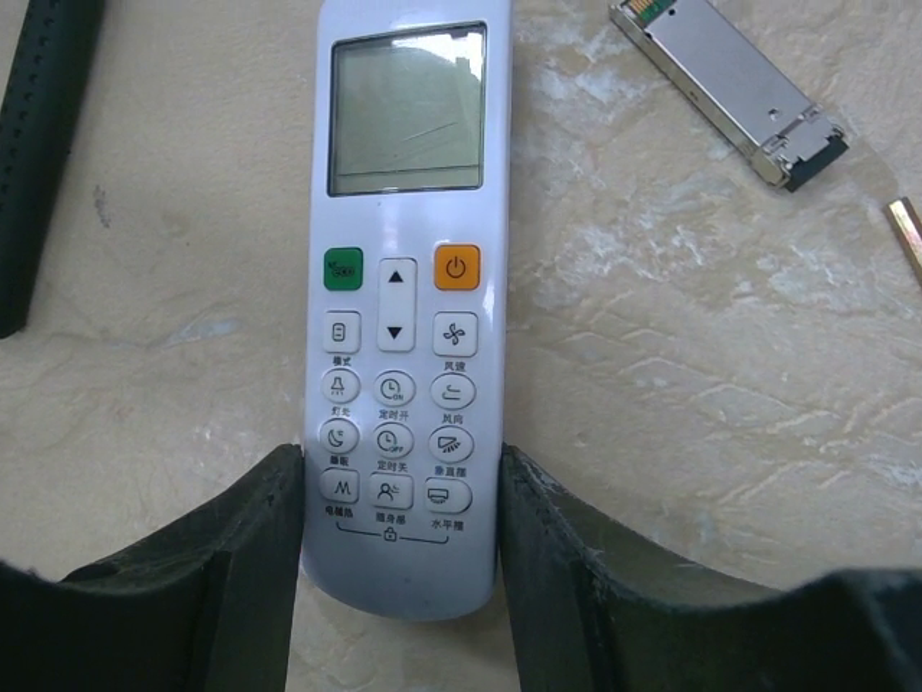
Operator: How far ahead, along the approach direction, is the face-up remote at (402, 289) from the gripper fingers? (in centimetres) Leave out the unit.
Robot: 1.9
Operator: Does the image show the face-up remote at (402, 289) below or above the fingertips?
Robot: above
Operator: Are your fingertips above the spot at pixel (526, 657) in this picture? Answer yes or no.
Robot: yes
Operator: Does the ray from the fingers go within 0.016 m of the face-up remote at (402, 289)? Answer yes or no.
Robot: no
